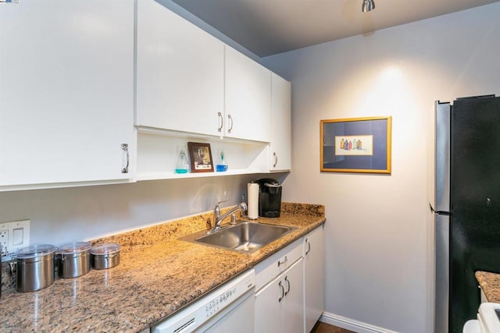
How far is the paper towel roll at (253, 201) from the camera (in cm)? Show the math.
Endpoints: (253, 182), (252, 219)
Real size ≈ 32.3 cm
Apparent size = √((253 - 252)² + (219 - 182)²) = 37 px
Focal length ≈ 260 px
Depth = focal length · real size / apparent size = 260 · 32.3 / 37 = 227.0 cm
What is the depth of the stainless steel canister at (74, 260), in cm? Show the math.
Endpoints: (74, 242), (74, 278)
Real size ≈ 15.3 cm
Apparent size = 278 - 242 = 36 px
Depth = focal length · real size / apparent size = 260 · 15.3 / 36 = 110.5 cm
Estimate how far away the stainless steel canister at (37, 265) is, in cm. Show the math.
Endpoints: (35, 244), (35, 291)
Real size ≈ 17.8 cm
Apparent size = 291 - 244 = 47 px
Depth = focal length · real size / apparent size = 260 · 17.8 / 47 = 98.5 cm
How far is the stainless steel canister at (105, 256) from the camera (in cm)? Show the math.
Endpoints: (90, 256), (120, 256)
Real size ≈ 13.4 cm
Apparent size = 120 - 90 = 30 px
Depth = focal length · real size / apparent size = 260 · 13.4 / 30 = 116.1 cm
